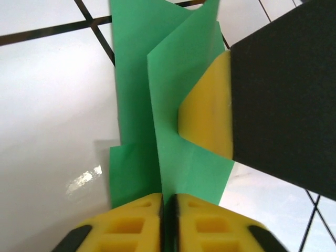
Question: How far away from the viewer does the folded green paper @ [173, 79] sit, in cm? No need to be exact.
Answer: ~11 cm

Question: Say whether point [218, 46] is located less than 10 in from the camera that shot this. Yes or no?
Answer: Yes

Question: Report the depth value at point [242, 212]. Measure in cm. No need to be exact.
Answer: ~13 cm

